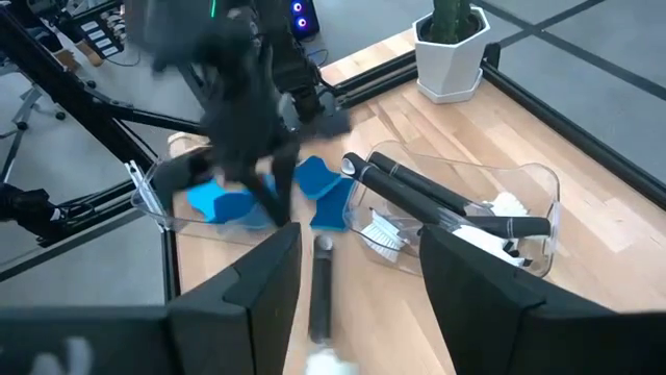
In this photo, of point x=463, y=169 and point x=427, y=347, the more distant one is point x=463, y=169.
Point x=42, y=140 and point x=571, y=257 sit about 3.37 m from each other.
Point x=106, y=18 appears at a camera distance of 1.62 m.
